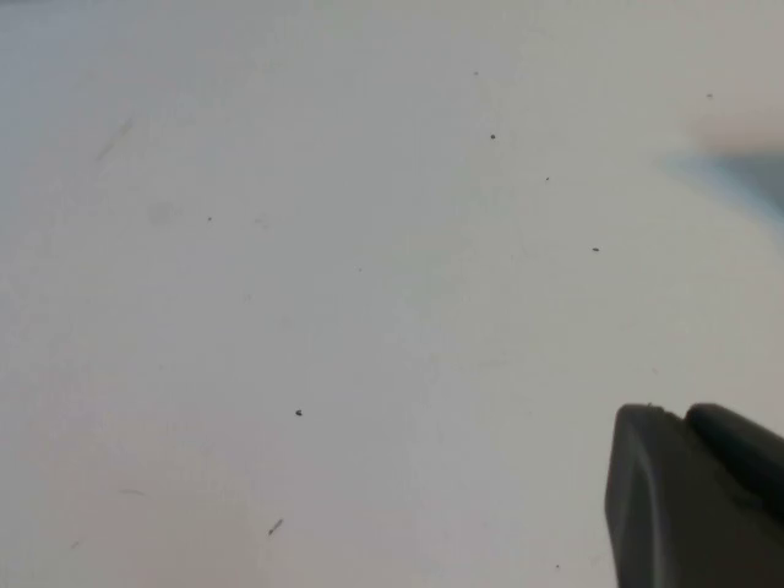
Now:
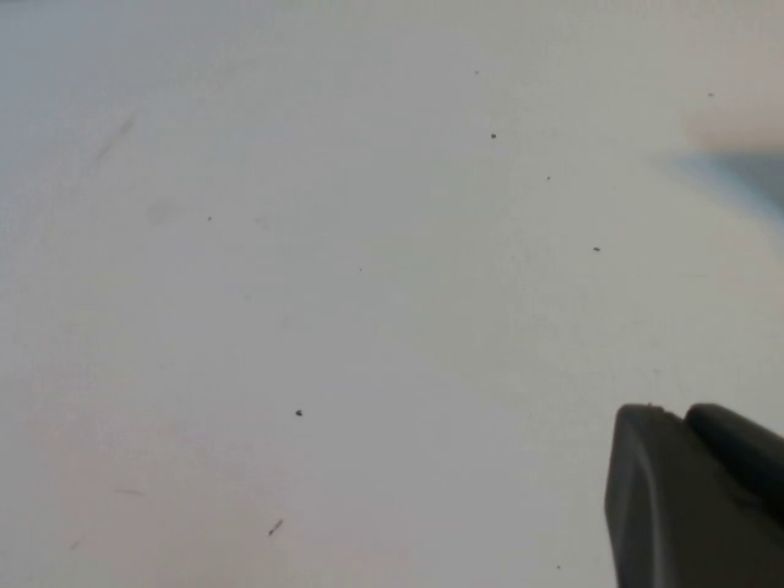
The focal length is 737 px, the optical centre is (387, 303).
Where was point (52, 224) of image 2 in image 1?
[51, 225]
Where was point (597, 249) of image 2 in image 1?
[596, 249]
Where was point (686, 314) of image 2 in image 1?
[684, 315]
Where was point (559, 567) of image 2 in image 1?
[556, 568]
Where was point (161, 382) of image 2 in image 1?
[159, 383]
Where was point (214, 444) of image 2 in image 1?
[212, 444]
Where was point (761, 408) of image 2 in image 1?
[759, 409]
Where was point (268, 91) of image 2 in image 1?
[268, 92]
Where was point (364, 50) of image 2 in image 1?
[363, 52]
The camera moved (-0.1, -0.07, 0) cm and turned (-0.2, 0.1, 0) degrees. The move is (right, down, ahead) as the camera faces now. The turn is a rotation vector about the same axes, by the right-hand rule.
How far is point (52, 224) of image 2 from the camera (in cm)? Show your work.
In image 1: (51, 225)
Lens distortion: small
Without the rotation = (51, 225) rotated by (0.2, -0.1, 0) degrees = (49, 222)
Disparity in x = 49 − 52 = -3 px, too small to triangulate
Depth ≈ 40.3 cm
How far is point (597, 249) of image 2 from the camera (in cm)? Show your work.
In image 1: (596, 249)
Lens distortion: small
Without the rotation = (596, 249) rotated by (0.2, -0.1, 0) degrees = (595, 246)
Disparity in y = 246 − 249 = -3 px, too small to triangulate
Depth ≈ 34.4 cm
